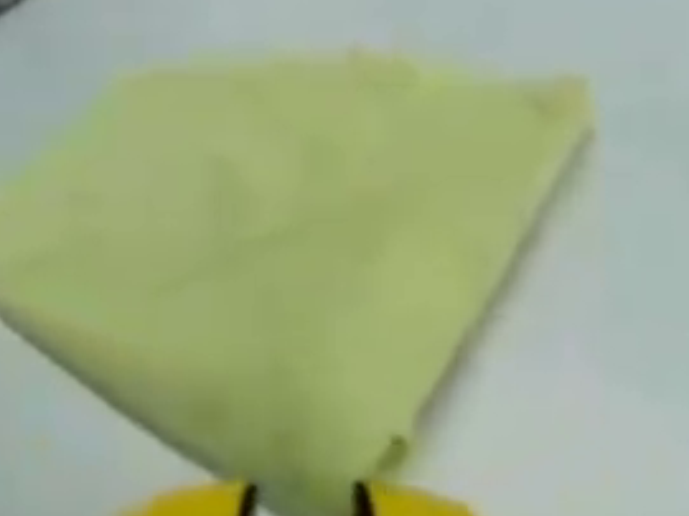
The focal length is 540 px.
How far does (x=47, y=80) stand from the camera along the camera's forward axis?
509 mm

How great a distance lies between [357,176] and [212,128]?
0.11m

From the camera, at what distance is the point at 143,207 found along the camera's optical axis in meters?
0.25

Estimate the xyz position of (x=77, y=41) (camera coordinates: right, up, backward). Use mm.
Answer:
(-344, 282, -593)

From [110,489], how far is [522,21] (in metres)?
0.32

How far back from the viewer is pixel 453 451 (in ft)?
0.45

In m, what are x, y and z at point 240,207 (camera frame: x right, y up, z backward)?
(-0.045, 0.022, -0.227)

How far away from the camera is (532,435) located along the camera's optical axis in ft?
0.43

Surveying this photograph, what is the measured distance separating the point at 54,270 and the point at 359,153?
6.17 inches

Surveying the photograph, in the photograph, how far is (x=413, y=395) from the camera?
0.15m

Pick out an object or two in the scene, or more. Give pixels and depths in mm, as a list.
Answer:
- garment (270, 227): 211 mm

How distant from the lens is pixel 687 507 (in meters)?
0.10

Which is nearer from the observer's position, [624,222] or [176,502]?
[176,502]

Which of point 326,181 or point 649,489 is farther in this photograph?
point 326,181

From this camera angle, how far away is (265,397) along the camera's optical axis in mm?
158

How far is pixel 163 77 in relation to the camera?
1.201 ft

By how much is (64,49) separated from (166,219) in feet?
1.68

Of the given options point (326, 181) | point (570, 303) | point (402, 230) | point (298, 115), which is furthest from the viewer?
point (298, 115)
